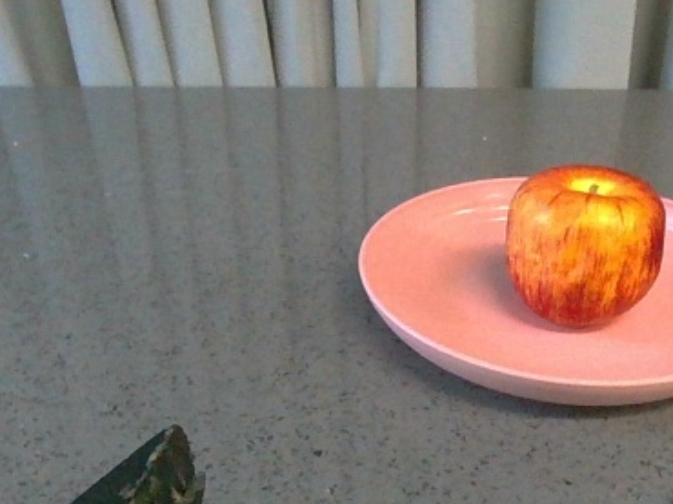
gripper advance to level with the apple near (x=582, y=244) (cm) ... 18.3
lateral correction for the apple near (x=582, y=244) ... right
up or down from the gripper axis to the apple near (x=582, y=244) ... down
